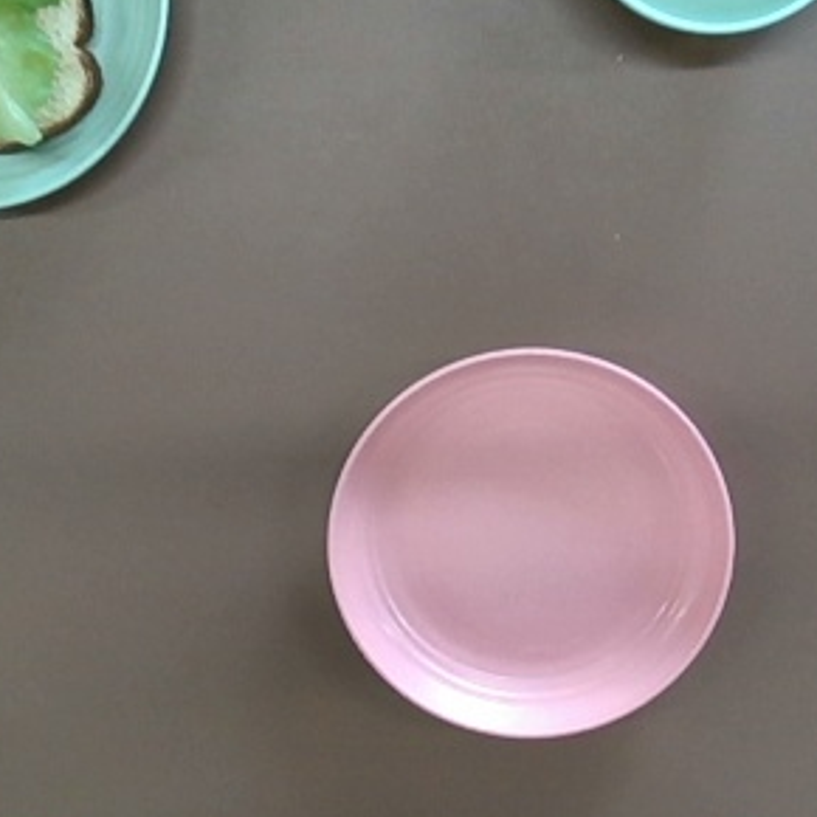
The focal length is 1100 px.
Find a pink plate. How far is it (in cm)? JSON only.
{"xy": [531, 522], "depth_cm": 55.2}
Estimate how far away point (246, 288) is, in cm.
53.5
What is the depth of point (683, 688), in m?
0.571
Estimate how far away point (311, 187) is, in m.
0.524
